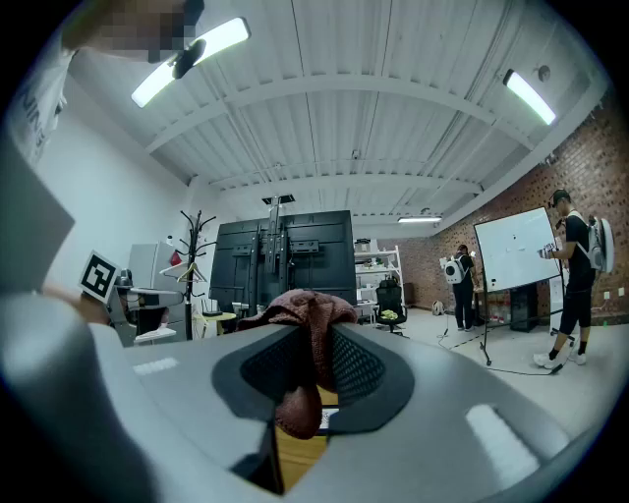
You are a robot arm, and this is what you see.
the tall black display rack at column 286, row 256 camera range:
3.0 ft.
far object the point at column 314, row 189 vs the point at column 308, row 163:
The point at column 314, row 189.
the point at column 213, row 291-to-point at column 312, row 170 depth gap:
3.8 ft.
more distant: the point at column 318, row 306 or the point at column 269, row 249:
The point at column 269, row 249.
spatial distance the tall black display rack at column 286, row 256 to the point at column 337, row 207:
8.8 ft.
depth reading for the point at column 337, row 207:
10.9 ft.
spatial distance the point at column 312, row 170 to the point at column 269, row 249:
5.8 ft.
